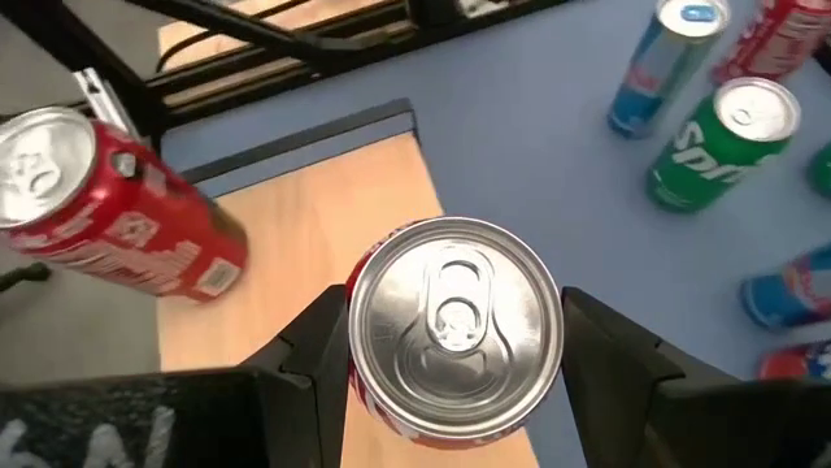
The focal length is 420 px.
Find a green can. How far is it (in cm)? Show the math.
Location: (740, 128)
Endpoints: (695, 110), (745, 177)
Size in pixels = √((745 - 695)² + (177 - 110)²) = 84 px
Actual size ≈ 6.4 cm
Depth = focal length · actual size / size in pixels = 420 · 6.4 / 84 = 32.0 cm
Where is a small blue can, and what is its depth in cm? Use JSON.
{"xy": [688, 24], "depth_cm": 32.1}
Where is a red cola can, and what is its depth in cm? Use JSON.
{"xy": [101, 213], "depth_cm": 16.6}
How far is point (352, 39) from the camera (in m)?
0.498
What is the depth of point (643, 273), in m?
0.385
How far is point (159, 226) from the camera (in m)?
0.189
